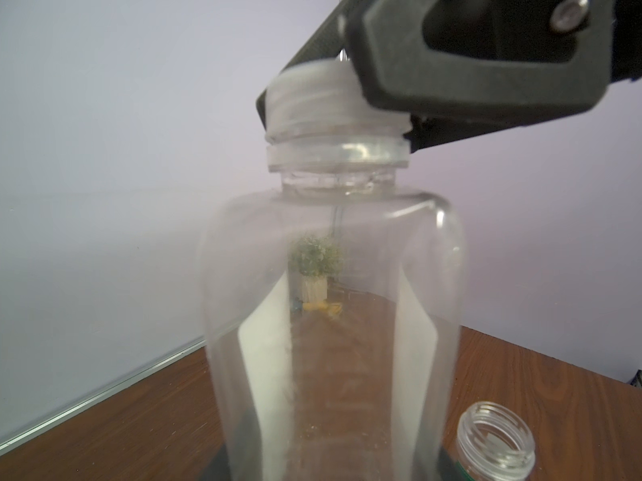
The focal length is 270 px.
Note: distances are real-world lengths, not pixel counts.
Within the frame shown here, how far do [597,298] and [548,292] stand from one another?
0.074 m

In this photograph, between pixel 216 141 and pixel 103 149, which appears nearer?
pixel 103 149

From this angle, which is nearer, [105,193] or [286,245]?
[286,245]

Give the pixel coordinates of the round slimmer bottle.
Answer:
(496, 441)

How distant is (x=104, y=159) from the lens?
402 millimetres

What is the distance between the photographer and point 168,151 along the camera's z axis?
466mm

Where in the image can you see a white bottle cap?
(312, 104)

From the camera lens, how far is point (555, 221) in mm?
530

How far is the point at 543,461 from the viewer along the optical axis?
33.1 cm

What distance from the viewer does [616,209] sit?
0.477 metres

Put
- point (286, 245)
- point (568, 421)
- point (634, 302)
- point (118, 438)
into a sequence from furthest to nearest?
point (634, 302), point (568, 421), point (118, 438), point (286, 245)

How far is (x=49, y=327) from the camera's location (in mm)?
377

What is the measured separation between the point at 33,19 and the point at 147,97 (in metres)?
0.123

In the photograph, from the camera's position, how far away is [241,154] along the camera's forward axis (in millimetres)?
574

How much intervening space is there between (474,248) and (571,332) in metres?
0.241

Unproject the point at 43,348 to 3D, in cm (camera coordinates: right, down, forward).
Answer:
(-39.2, 14.3, 37.5)

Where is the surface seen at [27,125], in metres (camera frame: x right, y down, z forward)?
(-0.357, -0.131, 0.341)

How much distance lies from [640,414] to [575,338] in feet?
0.505

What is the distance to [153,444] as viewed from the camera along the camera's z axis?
0.341 m
